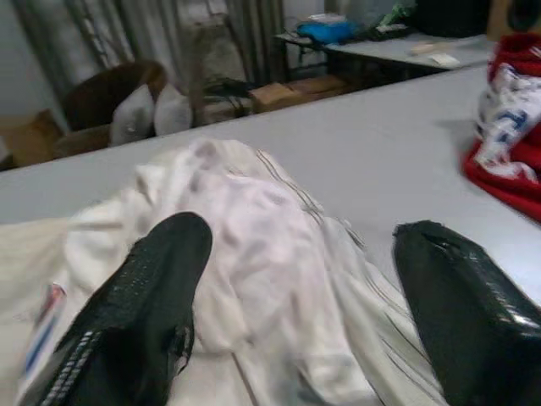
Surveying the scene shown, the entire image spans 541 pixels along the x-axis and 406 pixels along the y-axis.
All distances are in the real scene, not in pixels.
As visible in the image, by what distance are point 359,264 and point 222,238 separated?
0.388ft

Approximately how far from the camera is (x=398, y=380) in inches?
7.16

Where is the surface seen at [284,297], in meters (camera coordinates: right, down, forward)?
(0.008, 0.054, 0.198)

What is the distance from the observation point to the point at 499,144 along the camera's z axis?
0.386 metres

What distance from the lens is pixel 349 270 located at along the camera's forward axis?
24.6cm

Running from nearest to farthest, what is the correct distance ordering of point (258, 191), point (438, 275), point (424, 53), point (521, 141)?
point (438, 275)
point (258, 191)
point (521, 141)
point (424, 53)

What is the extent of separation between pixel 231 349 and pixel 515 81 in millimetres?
439

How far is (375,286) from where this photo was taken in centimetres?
26.2

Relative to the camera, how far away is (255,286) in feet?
0.653

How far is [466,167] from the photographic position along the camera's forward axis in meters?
0.425

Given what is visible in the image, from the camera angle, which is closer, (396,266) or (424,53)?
(396,266)

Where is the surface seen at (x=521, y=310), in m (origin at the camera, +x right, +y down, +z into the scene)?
(0.044, 0.019, 0.061)

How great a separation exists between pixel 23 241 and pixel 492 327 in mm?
442

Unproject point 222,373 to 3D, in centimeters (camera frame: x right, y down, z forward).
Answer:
(-2.5, 8.8, 17.9)

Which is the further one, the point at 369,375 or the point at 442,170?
the point at 442,170

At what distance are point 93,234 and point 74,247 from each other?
0.047ft

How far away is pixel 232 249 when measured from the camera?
207 mm

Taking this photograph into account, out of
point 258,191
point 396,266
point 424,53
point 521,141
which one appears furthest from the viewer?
point 424,53

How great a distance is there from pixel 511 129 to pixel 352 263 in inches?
10.67

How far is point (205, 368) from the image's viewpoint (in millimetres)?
180

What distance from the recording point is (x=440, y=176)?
0.433 metres

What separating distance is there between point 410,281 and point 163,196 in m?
0.157

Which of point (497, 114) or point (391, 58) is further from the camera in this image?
point (391, 58)
